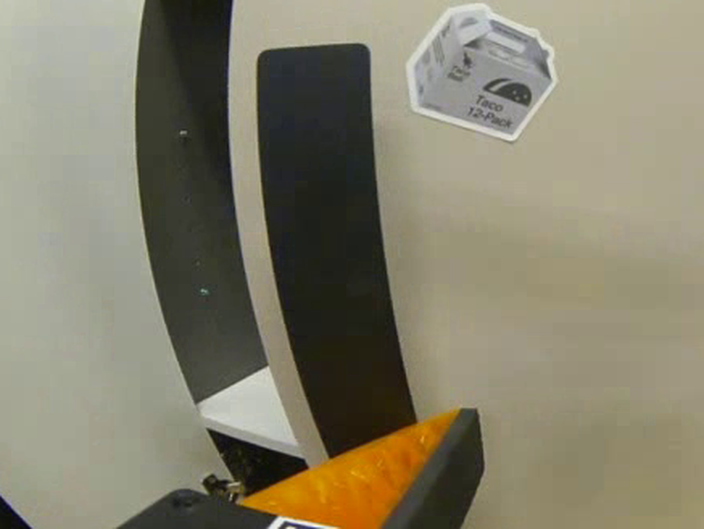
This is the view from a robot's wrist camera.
- Which is nearer in depth, the surface at (600, 266) or the surface at (207, 481)?
= surface at (600, 266)
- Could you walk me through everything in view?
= A pale beige surface fills most of the view, with a long dark panel in the middle and a cutout-style sticker or card showing a taco box at the upper right. To the left of the panel is an open dark recess with a white ledge near its lower end. An orange and black gripper part reaches in from the bottom edge.
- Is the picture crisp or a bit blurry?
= It's a bit soft and grainy, though the larger printed words can still be read.
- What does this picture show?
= It shows a gripper with an orange pad near a long dark panel on a pale surface, beside an open recess and a taco box picture.
- For this image, determine the depth of the point at pixel (327, 249). [inches] Number only.
= 7.8
- the depth at the surface at (672, 295) (inches)? Number only.
= 7.1
- Determine whether the surface at (525, 116) is located at a distance greater than 3 inches from the camera.
= yes
